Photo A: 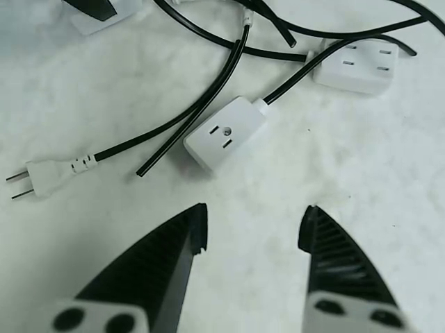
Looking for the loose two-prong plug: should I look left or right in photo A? left
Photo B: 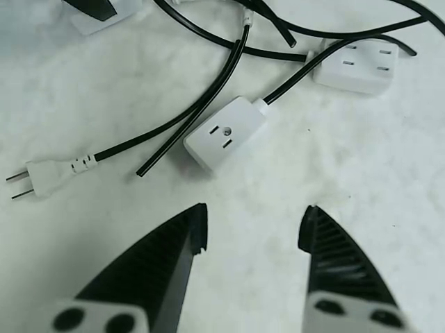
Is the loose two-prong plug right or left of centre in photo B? left
